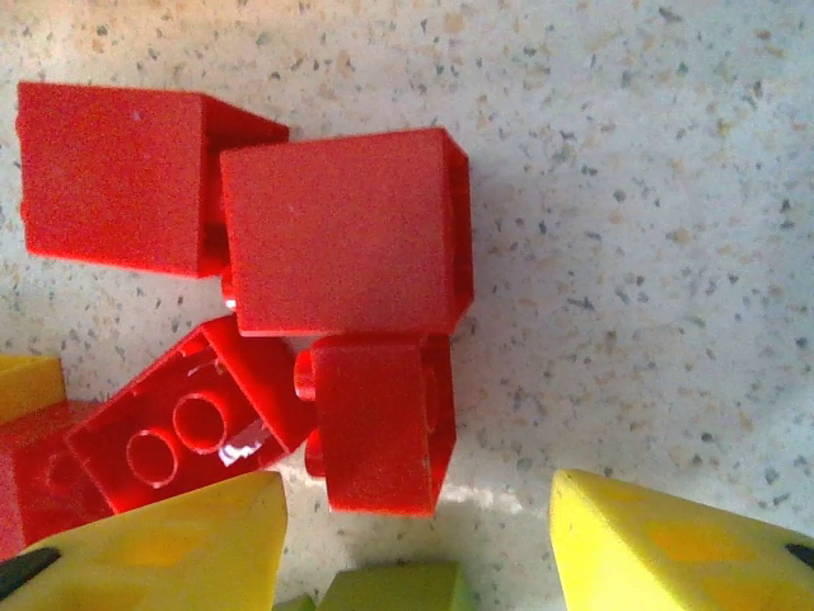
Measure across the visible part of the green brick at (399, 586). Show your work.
Actual span ≈ 3.2 cm
Edge pixels: (331, 586), (467, 586)
Apparent span = 467 - 331 = 136 px
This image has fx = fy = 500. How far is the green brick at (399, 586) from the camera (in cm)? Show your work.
Depth = focal length * actual span / apparent span = 500 * 3.2 / 136 = 11.8 cm
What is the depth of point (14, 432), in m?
0.116
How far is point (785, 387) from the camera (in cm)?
9.7
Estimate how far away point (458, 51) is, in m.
0.101
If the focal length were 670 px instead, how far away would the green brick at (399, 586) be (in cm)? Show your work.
Depth = focal length * actual span / apparent span = 670 * 3.2 / 136 = 15.8 cm
